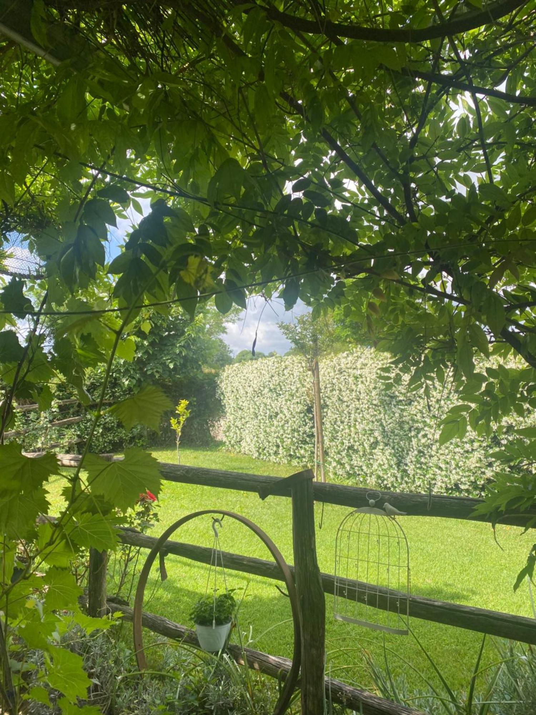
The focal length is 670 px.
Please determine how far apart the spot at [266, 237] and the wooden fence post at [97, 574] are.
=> 8.8 feet.
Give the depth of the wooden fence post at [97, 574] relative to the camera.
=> 12.3 feet.
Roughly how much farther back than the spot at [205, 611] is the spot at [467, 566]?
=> 6.0 feet.
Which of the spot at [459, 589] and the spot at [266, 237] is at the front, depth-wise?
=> The spot at [266, 237].
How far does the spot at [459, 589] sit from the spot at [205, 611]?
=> 7.9 feet.
